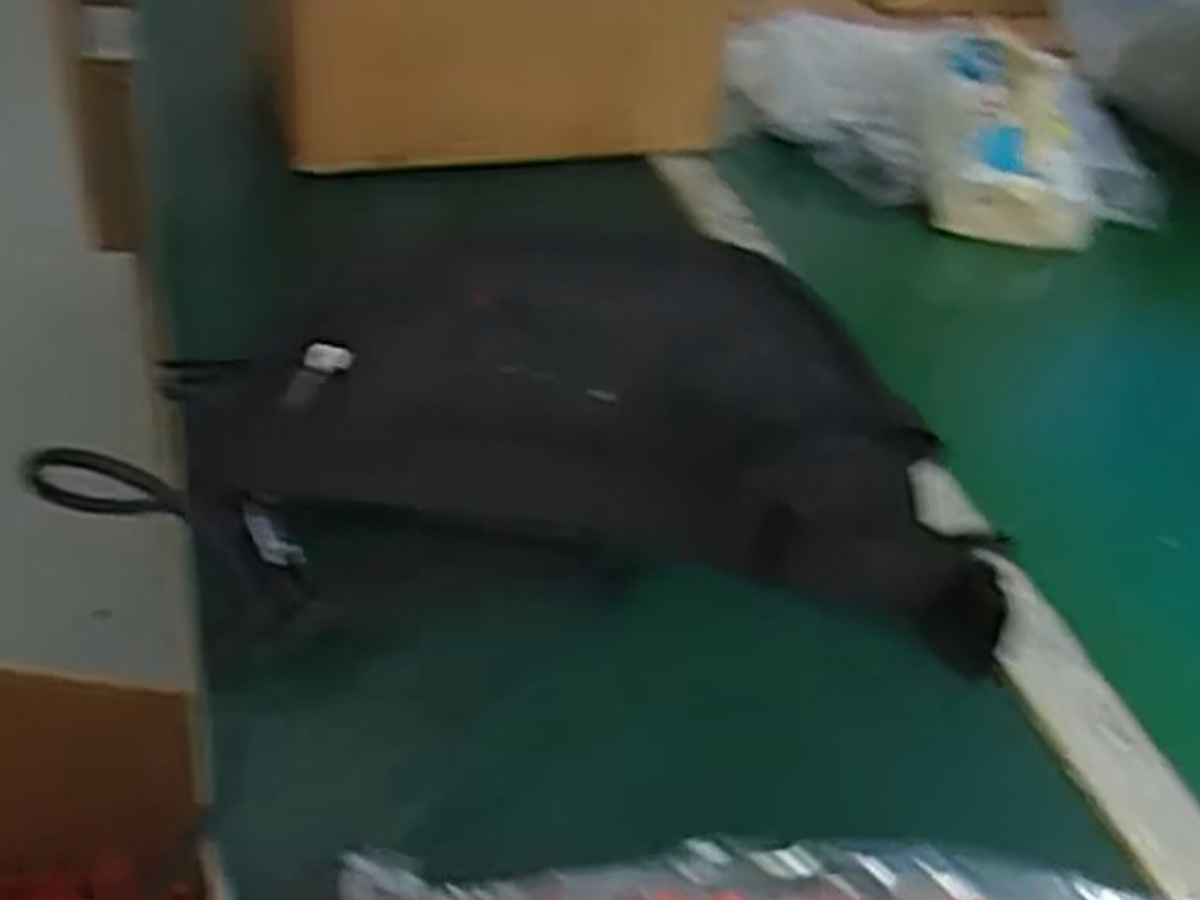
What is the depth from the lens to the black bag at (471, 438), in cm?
53.7
